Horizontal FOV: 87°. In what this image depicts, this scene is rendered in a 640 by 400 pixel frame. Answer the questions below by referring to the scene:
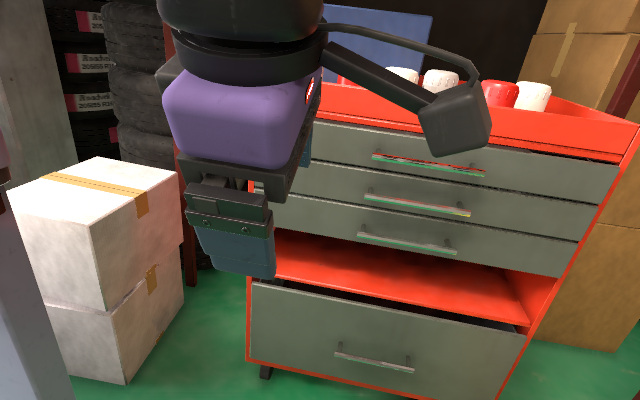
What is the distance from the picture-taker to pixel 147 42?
3.502ft

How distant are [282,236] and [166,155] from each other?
55.3cm

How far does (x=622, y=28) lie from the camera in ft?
2.92

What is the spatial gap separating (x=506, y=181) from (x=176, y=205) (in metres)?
0.96

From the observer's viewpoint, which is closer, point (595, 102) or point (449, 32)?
point (595, 102)

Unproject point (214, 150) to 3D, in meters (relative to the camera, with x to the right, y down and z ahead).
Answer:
(-0.046, -0.022, 0.148)

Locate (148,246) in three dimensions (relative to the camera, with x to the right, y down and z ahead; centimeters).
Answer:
(-51.4, 13.9, 100.8)

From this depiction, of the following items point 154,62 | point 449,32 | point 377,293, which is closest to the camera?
point 377,293

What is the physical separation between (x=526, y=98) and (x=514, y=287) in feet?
1.63

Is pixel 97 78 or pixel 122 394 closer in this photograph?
pixel 122 394

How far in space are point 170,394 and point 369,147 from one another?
941 millimetres

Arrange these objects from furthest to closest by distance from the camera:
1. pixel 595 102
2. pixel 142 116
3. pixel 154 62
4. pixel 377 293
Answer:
1. pixel 142 116
2. pixel 154 62
3. pixel 595 102
4. pixel 377 293

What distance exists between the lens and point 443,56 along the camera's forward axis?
131mm

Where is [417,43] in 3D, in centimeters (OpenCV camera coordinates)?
(3.8, -6.1, 13.2)

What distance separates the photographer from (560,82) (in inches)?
44.97

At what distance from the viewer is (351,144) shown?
2.182ft

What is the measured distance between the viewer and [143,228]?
969 mm

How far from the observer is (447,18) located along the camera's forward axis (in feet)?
4.79

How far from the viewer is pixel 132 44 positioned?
1.09 m

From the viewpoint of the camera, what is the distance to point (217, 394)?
1.02 meters

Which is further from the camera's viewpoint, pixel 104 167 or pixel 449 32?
pixel 449 32

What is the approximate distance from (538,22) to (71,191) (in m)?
1.82

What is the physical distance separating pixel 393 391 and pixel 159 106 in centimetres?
116.3
